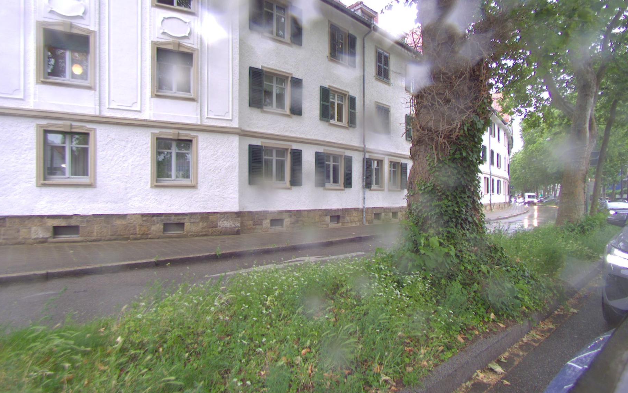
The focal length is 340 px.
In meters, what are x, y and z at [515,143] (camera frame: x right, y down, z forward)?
(33.37, -8.52, 57.93)

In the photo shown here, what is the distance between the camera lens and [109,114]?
10.9m

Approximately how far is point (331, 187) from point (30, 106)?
1136cm

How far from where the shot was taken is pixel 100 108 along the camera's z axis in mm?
10740

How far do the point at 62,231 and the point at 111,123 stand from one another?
3560mm

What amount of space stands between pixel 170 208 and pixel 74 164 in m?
3.25

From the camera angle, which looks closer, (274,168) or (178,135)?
(178,135)

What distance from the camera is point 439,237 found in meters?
4.47

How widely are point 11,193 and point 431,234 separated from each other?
1172 centimetres

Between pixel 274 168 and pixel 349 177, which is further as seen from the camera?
pixel 349 177

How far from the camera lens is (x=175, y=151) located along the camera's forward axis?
1193 centimetres

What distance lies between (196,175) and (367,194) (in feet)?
30.3

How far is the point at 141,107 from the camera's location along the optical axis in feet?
37.0

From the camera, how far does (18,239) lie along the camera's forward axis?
9762 millimetres

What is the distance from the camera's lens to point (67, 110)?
10.3 m

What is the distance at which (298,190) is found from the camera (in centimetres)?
1475

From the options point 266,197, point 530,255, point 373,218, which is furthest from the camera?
point 373,218

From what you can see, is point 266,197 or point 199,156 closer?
point 199,156

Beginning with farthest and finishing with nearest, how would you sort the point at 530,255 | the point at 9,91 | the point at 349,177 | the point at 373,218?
1. the point at 373,218
2. the point at 349,177
3. the point at 9,91
4. the point at 530,255

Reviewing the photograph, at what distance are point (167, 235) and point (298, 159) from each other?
601 cm

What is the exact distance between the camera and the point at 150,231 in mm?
11345

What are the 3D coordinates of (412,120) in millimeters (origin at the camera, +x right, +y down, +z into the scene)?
(1490, -1105, 5223)

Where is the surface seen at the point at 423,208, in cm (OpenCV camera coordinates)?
(154, 17, 491)
